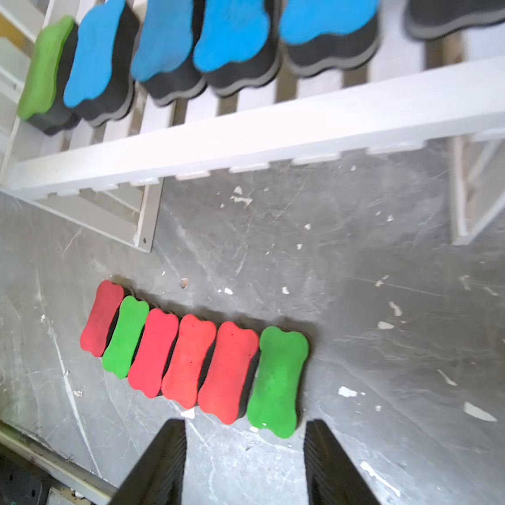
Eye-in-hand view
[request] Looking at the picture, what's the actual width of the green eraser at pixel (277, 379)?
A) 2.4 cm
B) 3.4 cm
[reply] B) 3.4 cm
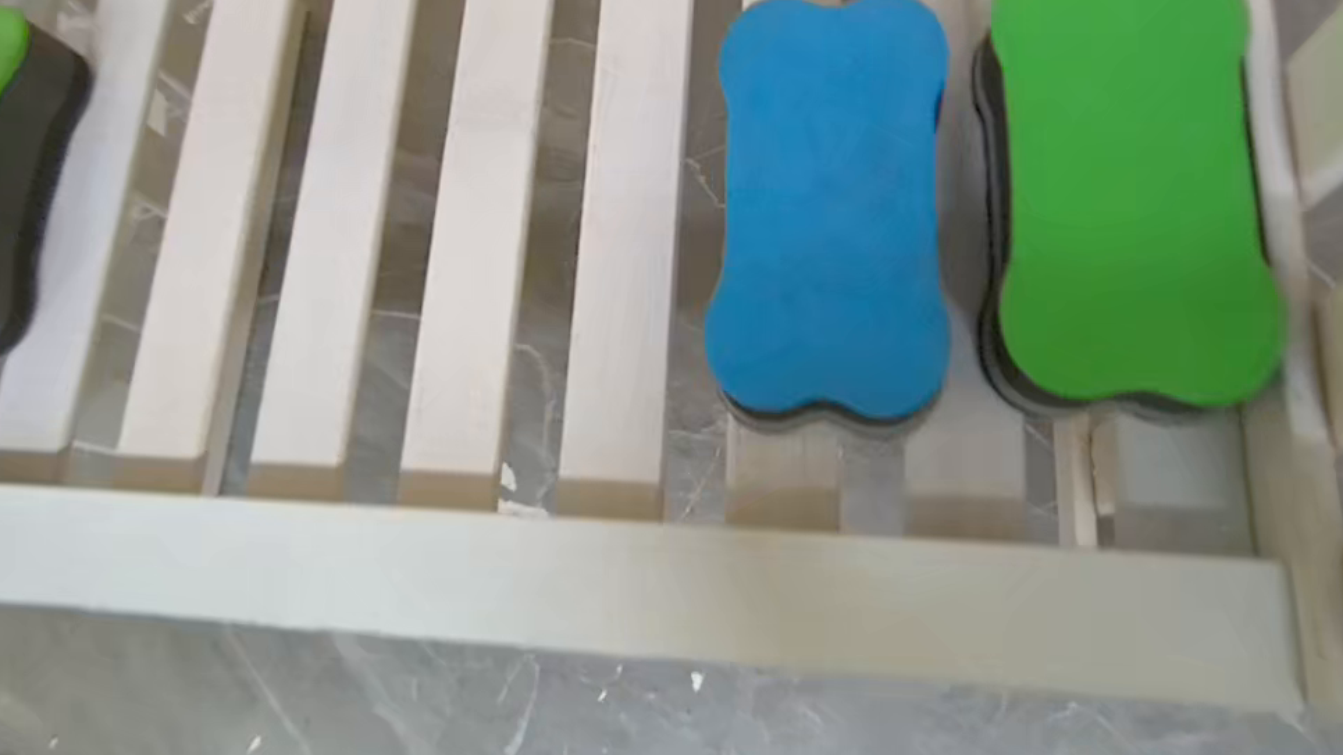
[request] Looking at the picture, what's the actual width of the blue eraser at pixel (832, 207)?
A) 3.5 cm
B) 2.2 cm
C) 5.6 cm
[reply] A) 3.5 cm
